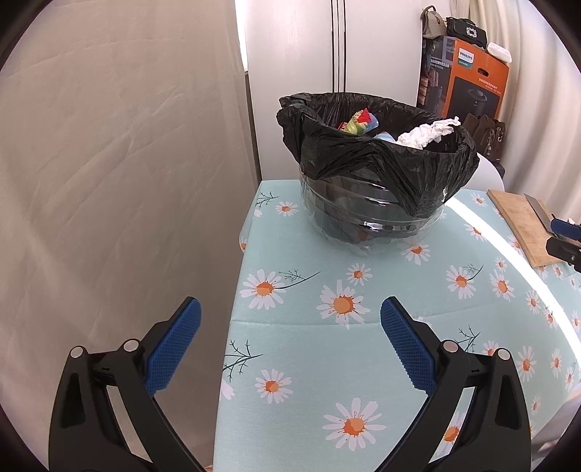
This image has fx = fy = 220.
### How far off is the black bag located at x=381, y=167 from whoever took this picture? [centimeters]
It's about 18.6 cm away.

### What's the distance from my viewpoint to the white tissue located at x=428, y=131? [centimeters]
The camera is 23.7 cm from the white tissue located at x=428, y=131.

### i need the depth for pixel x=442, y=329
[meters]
Somewhere near 0.228 m.

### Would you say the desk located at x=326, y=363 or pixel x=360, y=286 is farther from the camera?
Looks like pixel x=360, y=286.

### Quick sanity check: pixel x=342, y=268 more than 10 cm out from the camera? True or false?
true

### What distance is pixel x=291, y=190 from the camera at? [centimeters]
The camera is 44.4 cm from pixel x=291, y=190.

